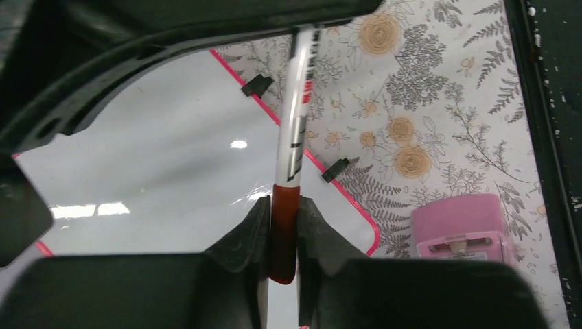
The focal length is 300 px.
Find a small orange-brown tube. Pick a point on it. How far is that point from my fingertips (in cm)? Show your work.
Where the fingertips would meet: at (288, 204), depth ≈ 14.9 cm
Small orange-brown tube: at (285, 195), depth ≈ 11.4 cm
Ahead = object depth - fingertip depth = 11.4 - 14.9 = -3.5 cm
Right of the fingertips ≈ 0.0 cm
Down from the fingertips ≈ -0.8 cm
Distance = √(ahead² + right² + down²) = √((-3.5)² + 0.0² + (-0.8)²) = 3.6 cm
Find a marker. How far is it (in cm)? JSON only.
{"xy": [306, 37], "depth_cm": 10.1}
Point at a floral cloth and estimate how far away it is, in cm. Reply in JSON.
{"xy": [417, 112], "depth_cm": 32.4}
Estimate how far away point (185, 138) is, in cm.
34.4
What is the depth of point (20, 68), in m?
0.068
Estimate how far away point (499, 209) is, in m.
0.299
